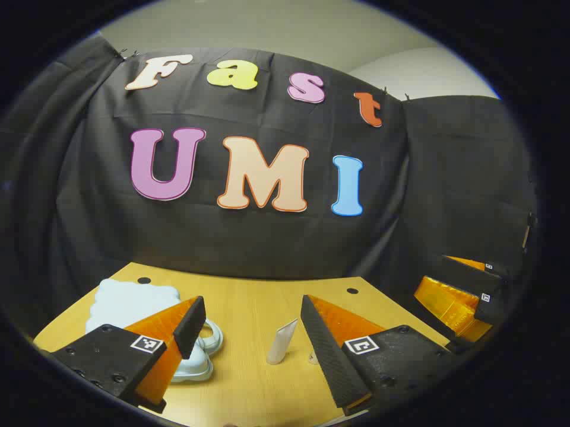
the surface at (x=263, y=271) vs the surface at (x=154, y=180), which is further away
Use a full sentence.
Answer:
When the surface at (x=263, y=271) and the surface at (x=154, y=180) are compared by camera distance, the farther is the surface at (x=263, y=271).
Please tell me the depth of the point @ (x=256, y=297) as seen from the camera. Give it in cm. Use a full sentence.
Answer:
By my estimate, the point @ (x=256, y=297) is 60 cm from the camera.
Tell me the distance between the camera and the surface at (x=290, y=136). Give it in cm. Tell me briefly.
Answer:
The surface at (x=290, y=136) sits 70 cm from the camera.
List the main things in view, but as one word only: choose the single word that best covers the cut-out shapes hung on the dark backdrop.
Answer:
Letters
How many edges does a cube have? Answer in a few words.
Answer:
Twelve edges
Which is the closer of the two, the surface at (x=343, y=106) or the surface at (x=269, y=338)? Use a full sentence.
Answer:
Between the surface at (x=343, y=106) and the surface at (x=269, y=338), the one closer to the camera is the surface at (x=269, y=338).
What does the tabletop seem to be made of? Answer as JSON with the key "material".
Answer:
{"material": "wood"}
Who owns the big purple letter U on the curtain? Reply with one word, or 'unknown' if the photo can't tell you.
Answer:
Unknown
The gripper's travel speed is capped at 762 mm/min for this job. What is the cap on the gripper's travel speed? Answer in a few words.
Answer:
762 mm/min
